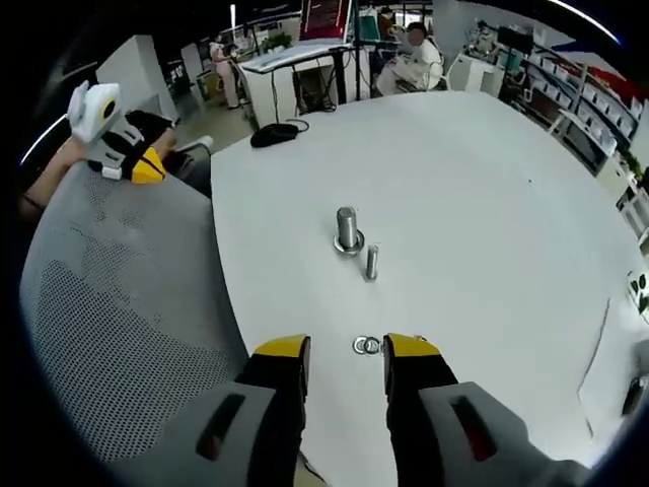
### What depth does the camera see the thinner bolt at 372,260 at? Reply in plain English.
Looks like 209 mm.

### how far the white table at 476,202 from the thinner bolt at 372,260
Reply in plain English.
Roughly 227 mm.

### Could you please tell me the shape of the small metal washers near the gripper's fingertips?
They are round and ring-shaped.

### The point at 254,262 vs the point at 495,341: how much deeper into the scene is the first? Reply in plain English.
88 mm.

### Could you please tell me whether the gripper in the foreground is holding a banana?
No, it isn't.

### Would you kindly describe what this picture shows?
A gripper with yellow-tipped fingers reaches over a white table holding metal bolts and small washers, with another gripper device at the left and people in a workspace behind.

